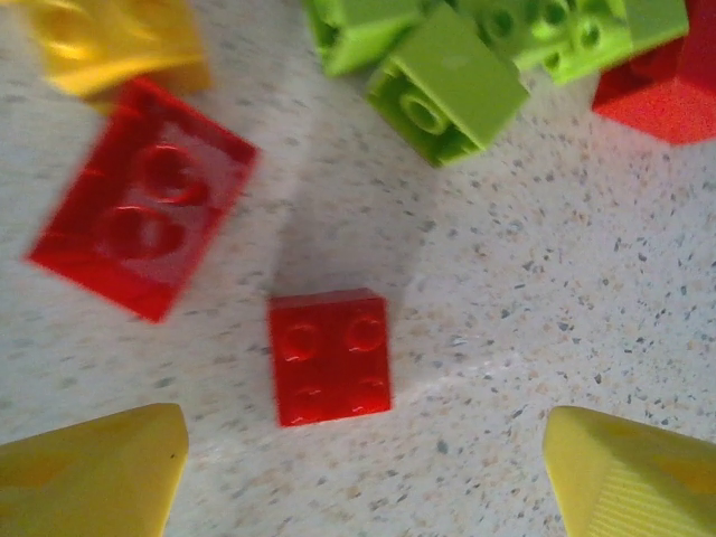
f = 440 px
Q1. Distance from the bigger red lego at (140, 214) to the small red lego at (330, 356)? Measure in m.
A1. 0.056 m

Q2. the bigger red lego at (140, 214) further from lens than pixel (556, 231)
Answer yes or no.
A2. no

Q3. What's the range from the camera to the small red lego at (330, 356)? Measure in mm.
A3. 110 mm

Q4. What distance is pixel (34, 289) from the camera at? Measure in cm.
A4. 11.4 cm

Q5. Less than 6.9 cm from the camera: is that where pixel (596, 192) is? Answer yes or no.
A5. no

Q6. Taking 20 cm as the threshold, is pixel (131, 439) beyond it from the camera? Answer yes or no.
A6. no

